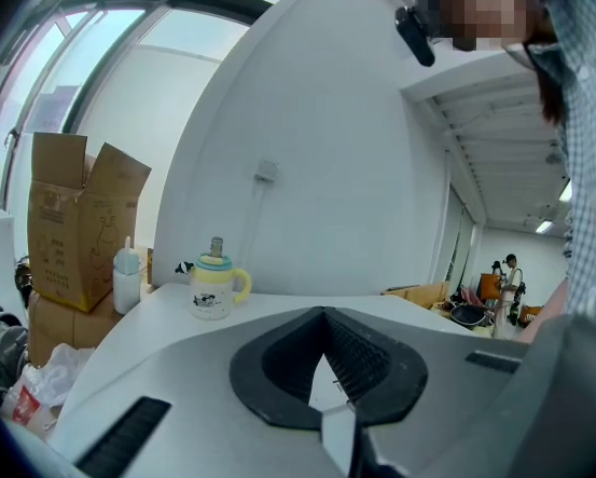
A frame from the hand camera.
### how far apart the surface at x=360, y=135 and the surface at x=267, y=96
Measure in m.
0.566 meters

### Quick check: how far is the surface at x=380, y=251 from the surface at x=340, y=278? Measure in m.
0.379 meters

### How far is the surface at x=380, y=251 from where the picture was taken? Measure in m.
1.030 meters

